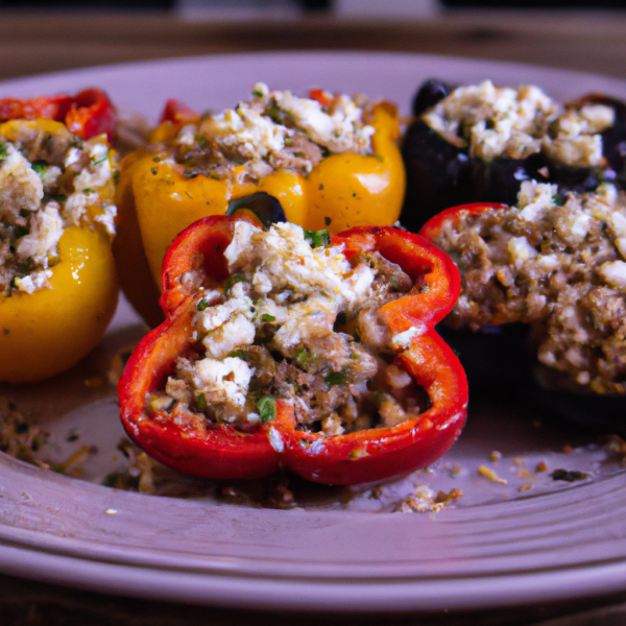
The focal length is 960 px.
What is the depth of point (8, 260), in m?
0.261
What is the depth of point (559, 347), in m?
0.257
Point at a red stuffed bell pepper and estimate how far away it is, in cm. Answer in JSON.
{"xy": [297, 356], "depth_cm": 23.7}
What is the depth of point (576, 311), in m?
0.253
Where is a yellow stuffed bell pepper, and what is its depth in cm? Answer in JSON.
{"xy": [247, 162], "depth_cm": 27.3}
